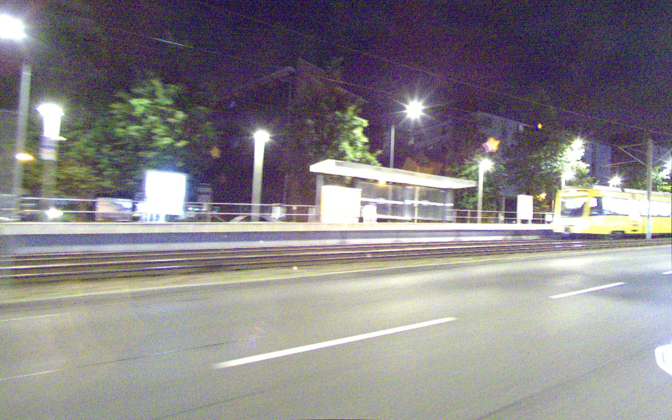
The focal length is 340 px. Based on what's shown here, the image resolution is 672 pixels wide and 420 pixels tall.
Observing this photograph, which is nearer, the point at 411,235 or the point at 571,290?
the point at 571,290

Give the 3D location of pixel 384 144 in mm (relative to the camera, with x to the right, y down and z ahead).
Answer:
(10513, -15104, 78855)

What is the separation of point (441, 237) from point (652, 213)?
20.5m

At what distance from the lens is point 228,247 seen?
45.8 ft

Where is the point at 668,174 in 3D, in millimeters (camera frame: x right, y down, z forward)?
(66161, -7408, 69166)

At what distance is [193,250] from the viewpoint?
1193 cm

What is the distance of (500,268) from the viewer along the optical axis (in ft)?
29.5

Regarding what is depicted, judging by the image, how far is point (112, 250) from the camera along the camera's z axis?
12.1 meters

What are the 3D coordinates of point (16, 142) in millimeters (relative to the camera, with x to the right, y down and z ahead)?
(-24041, -5008, 25743)

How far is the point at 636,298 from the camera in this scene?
6.36 metres

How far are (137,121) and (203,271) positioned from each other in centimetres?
2048

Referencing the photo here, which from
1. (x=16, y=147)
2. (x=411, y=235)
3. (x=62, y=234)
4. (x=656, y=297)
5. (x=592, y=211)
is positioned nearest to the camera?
(x=656, y=297)

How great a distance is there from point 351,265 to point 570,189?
23.2 metres

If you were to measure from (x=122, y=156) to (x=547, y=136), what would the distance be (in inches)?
1877

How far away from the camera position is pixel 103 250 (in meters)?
11.9

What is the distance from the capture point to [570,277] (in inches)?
318

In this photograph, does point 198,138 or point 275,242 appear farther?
point 198,138

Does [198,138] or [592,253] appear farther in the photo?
[198,138]

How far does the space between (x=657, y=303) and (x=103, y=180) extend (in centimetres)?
3279

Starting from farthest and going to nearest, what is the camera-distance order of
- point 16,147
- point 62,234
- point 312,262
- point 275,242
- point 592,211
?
point 16,147 → point 592,211 → point 275,242 → point 62,234 → point 312,262

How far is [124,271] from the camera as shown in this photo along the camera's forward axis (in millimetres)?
7961

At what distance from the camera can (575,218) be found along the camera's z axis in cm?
2415

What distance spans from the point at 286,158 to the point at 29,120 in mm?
20546
